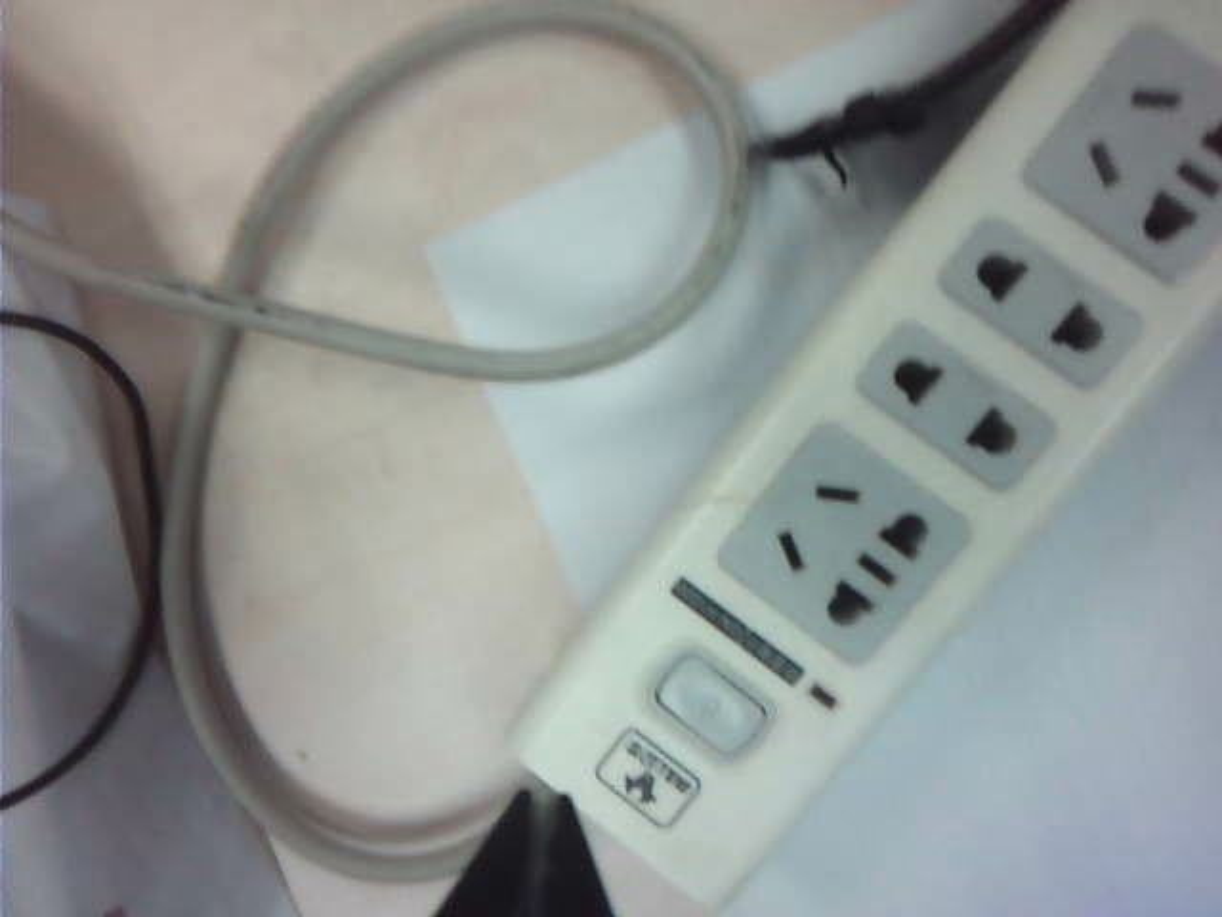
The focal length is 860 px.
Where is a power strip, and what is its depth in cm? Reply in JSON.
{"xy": [1045, 285], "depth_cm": 15.5}
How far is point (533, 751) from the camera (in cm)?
17.1
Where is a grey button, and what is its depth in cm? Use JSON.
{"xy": [697, 696], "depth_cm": 16.6}
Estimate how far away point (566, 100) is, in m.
0.201
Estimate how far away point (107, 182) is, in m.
0.218
